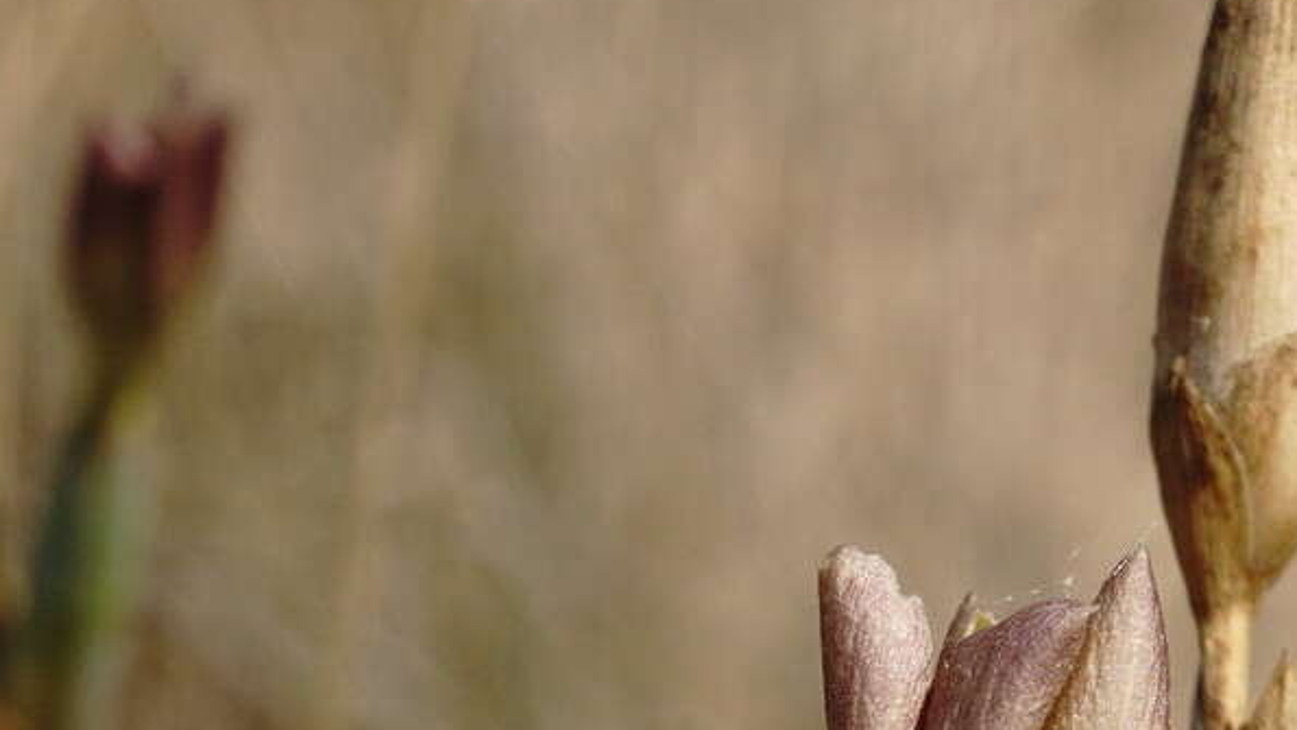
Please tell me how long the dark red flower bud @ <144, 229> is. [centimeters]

1.0 cm

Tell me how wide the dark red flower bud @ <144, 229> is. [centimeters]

0.5 cm

